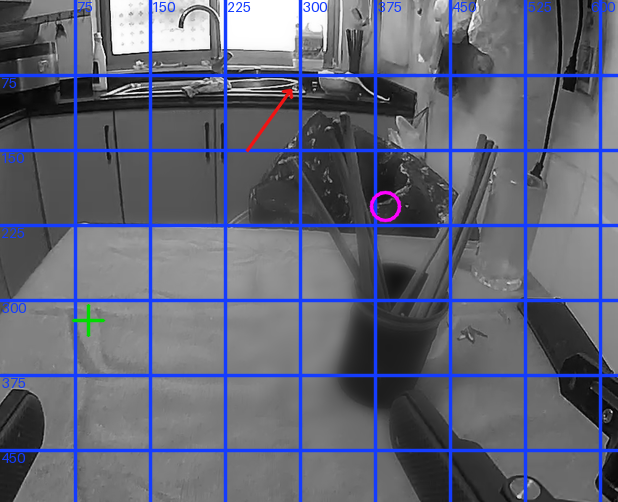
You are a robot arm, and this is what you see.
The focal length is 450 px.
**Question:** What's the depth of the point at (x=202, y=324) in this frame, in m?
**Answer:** 0.449

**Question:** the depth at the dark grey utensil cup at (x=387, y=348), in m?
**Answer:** 0.343

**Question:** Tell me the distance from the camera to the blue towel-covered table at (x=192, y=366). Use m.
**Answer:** 0.388

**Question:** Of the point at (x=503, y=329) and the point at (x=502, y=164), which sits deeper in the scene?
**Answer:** point at (x=502, y=164)

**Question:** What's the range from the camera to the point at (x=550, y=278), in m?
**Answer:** 0.749

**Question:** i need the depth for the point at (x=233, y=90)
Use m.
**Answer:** 1.531

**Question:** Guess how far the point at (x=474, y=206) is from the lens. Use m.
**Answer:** 0.351

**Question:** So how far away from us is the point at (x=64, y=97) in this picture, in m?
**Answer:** 1.539

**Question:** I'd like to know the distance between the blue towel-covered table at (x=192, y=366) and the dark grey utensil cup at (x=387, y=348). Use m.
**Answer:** 0.177

